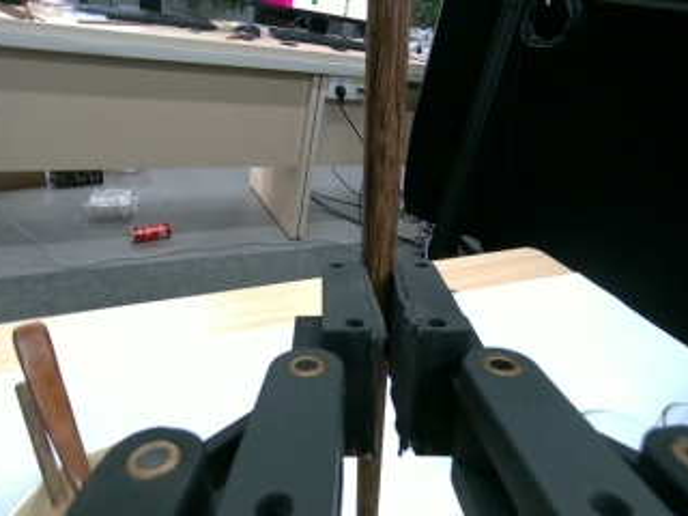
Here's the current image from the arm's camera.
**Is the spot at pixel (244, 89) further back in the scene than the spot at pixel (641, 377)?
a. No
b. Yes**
b

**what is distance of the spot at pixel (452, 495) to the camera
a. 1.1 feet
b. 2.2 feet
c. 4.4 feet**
a

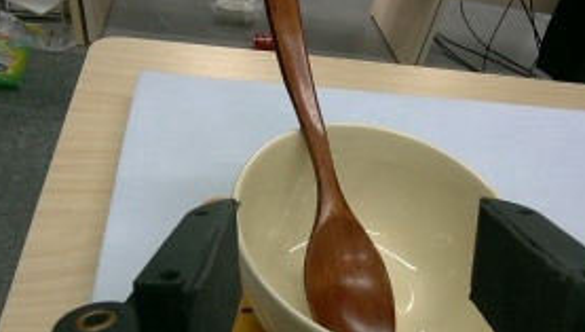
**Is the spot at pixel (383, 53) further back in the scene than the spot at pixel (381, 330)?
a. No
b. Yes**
b

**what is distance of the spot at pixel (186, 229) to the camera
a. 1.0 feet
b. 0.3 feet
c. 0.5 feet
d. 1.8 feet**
b

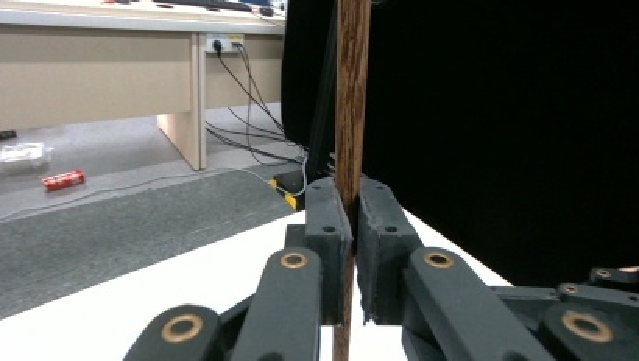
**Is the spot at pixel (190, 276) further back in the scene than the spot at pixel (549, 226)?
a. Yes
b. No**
b

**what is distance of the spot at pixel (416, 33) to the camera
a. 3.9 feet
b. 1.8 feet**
a

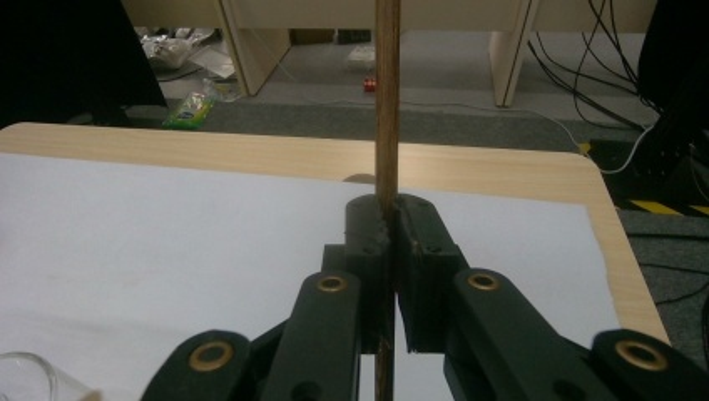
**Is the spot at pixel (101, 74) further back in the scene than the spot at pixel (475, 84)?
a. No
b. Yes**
a

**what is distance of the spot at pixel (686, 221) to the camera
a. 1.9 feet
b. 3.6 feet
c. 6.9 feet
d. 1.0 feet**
b

